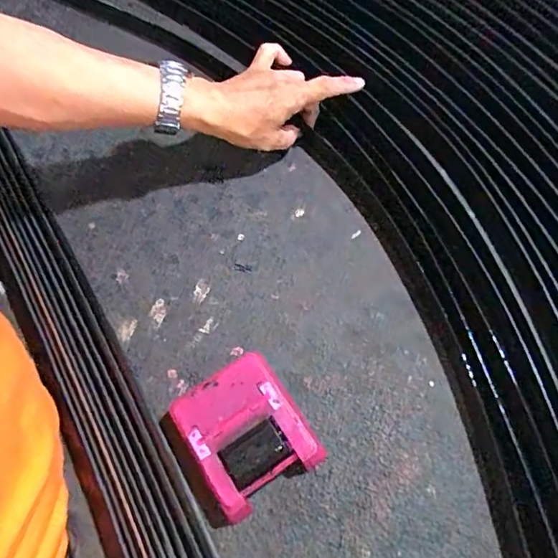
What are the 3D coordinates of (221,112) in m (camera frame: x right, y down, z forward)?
(-0.056, -0.164, 0.473)

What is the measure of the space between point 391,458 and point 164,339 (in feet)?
0.794

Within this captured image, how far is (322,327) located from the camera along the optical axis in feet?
1.578

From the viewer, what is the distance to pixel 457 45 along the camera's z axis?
1.885 feet

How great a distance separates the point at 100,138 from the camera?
0.573 metres

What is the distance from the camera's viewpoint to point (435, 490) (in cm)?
41.1

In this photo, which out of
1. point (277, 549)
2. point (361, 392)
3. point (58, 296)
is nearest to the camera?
point (277, 549)

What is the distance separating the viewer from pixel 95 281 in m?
0.510

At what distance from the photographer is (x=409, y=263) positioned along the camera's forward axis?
500mm

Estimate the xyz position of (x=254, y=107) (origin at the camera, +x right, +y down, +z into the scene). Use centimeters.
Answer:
(-2.5, -17.3, 48.5)

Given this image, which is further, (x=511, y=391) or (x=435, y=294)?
(x=435, y=294)

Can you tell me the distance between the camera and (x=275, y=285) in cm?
50.7

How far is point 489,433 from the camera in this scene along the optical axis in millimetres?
426

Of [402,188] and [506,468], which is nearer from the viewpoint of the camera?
[506,468]

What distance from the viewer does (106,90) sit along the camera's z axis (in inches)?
16.18

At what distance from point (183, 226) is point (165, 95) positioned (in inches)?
5.70

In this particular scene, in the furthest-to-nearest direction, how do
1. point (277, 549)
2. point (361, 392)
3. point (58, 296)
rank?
point (58, 296) → point (361, 392) → point (277, 549)

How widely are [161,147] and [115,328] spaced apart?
0.227m

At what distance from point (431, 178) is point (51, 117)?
14.47 inches

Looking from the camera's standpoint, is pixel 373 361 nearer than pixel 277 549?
No

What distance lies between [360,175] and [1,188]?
40.6 centimetres

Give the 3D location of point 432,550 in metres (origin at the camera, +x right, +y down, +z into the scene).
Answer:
(0.125, 0.220, 0.391)

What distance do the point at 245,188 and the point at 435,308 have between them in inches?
9.63
